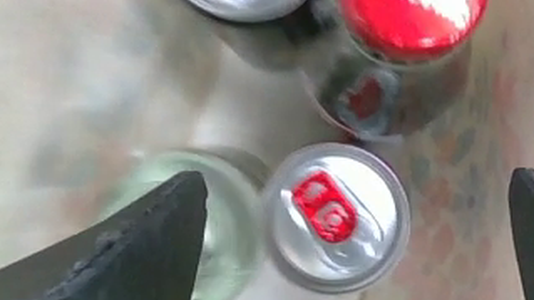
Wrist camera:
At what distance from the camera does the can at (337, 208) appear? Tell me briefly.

Maybe 0.221 m.

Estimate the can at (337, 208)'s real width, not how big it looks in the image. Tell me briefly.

0.048 m, roughly.

